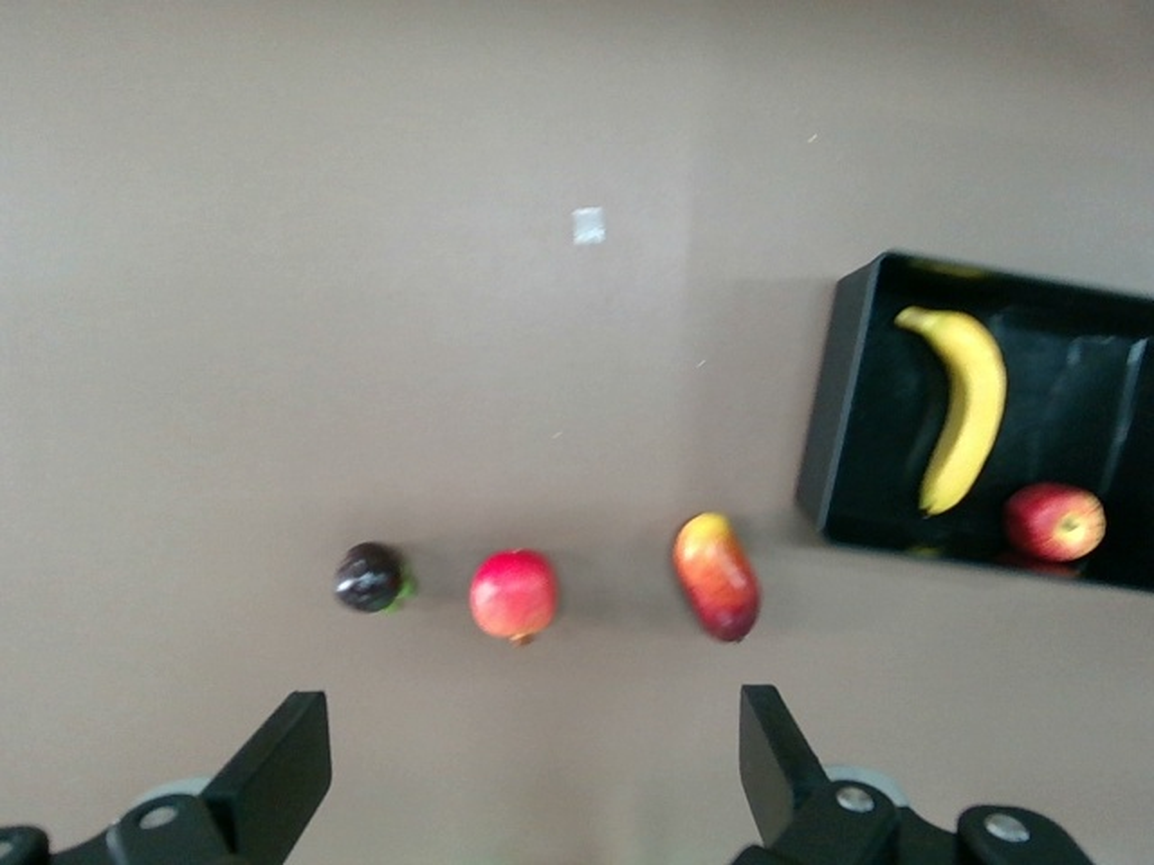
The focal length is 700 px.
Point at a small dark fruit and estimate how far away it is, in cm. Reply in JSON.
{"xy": [368, 577], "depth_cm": 60.6}
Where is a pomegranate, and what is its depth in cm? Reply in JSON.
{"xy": [512, 595], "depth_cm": 59.9}
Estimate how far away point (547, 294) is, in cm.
63.2
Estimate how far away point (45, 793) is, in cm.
68.6
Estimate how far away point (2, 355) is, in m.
0.63
